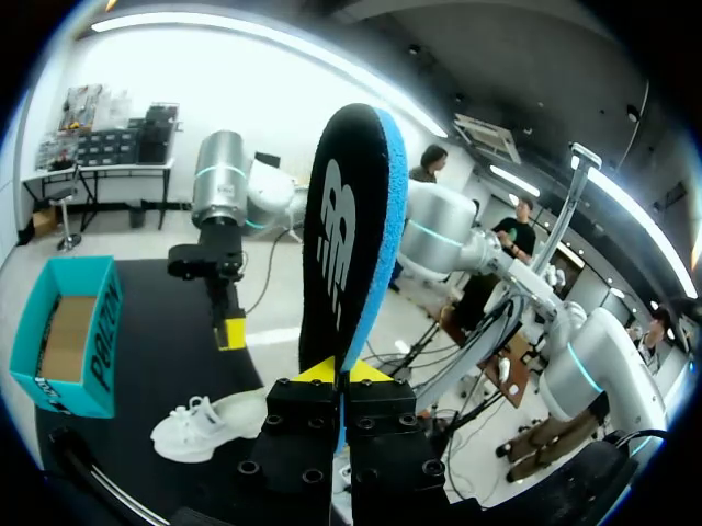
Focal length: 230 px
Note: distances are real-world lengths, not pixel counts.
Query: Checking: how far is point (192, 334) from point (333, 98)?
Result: 3.298 meters
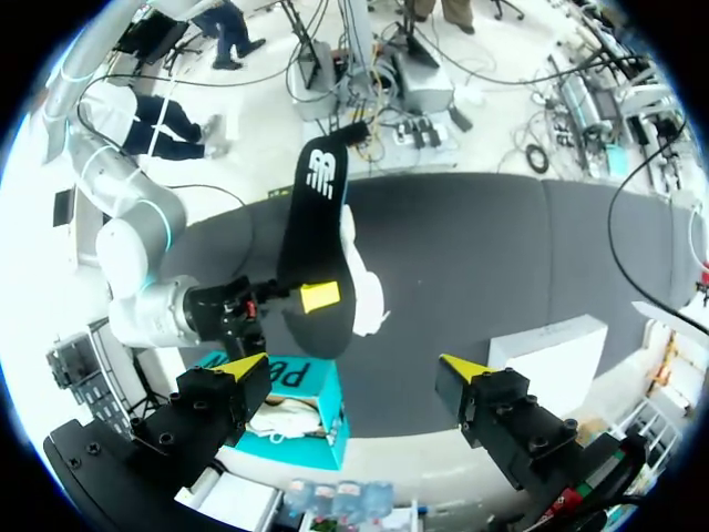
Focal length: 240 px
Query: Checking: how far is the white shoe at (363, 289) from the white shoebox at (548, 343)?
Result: 0.460 meters
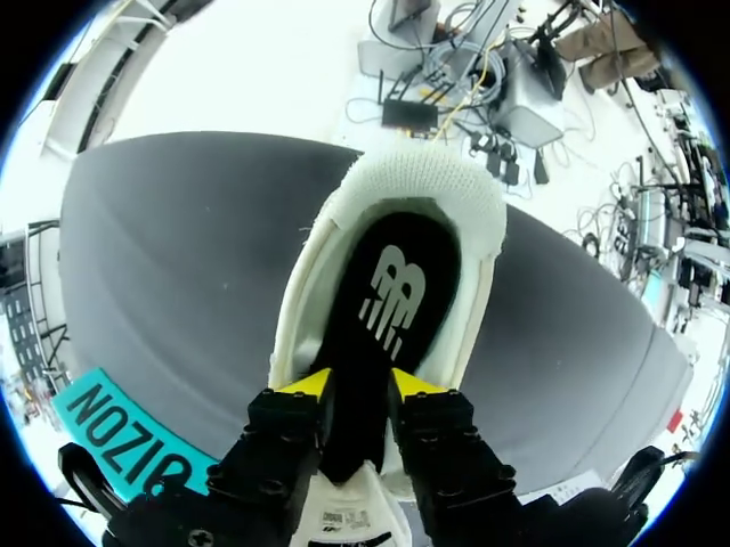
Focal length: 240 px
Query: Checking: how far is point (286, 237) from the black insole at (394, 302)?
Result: 0.091 meters
